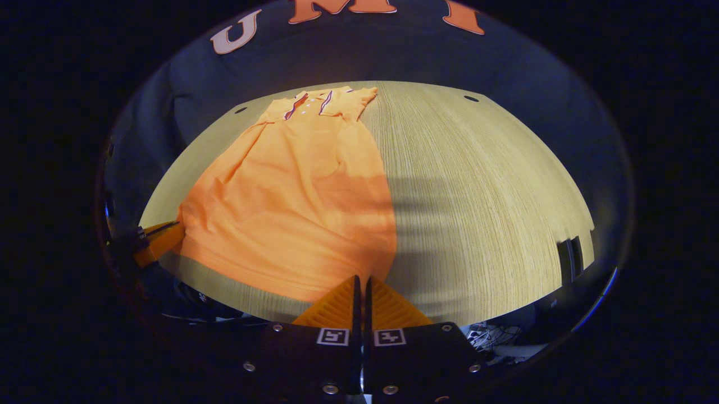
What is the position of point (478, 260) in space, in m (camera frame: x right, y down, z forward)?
(0.115, 0.059, 0.141)

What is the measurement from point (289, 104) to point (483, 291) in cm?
53.5

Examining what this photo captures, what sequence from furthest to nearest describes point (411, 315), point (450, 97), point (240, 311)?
point (450, 97), point (240, 311), point (411, 315)

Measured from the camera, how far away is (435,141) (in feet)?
0.815

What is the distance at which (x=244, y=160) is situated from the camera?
0.241 metres

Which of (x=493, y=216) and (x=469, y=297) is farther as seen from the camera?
(x=493, y=216)

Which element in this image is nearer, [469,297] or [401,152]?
[469,297]

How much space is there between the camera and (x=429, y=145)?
243 mm

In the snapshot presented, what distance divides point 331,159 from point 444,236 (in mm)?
170

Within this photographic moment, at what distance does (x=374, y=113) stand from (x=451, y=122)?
15.7 cm

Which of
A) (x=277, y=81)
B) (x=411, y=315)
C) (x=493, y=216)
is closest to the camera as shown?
(x=411, y=315)

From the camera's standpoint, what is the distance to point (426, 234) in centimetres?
16.3

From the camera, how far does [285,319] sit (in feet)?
0.389

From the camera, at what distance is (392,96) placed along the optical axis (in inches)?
14.96

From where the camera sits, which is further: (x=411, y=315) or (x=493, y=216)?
(x=493, y=216)

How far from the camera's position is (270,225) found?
0.552 feet

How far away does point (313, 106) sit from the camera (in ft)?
1.127

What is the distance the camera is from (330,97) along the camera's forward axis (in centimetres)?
35.6

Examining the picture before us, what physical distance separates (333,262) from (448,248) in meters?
0.108

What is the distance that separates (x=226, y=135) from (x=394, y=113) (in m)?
0.411

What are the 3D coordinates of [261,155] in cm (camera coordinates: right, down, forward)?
(-15.5, -9.1, 24.1)

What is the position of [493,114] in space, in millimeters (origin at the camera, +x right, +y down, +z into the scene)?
(379, -300, 339)

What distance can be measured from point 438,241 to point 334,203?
11.2 centimetres
